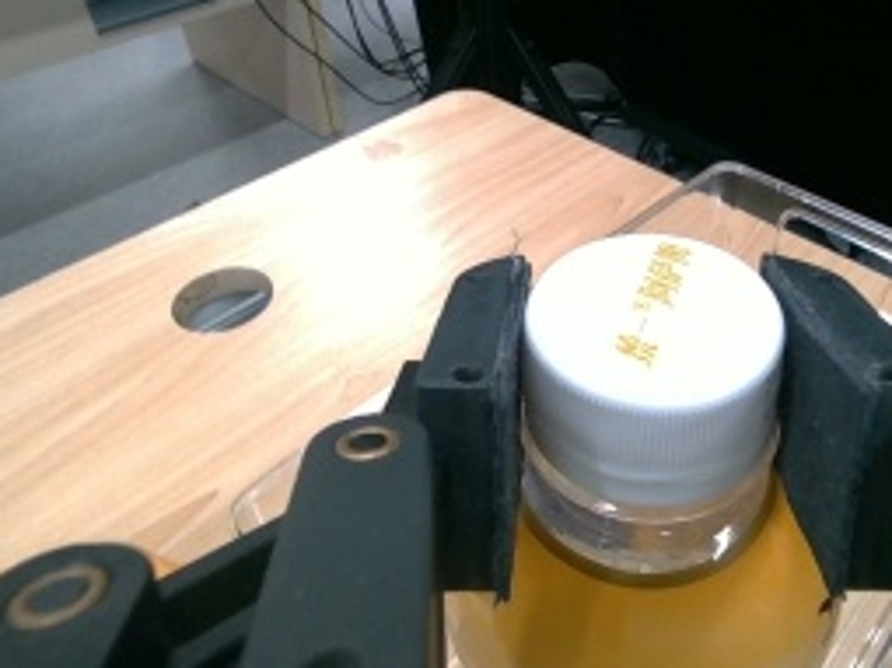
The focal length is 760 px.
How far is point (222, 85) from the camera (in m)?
1.893
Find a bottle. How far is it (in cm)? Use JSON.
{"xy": [669, 599], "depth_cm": 9.0}
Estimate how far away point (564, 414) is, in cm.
8.5
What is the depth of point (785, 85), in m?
1.358
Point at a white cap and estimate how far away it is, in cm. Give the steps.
Position in the image: (652, 337)
Endpoints: (526, 362), (778, 378)
Size in the image = √((778 - 526)² + (378 - 362)²) = 253 px
Real size ≈ 2.8 cm
Depth = focal length · real size / size in the image = 760 · 2.8 / 253 = 8.4 cm
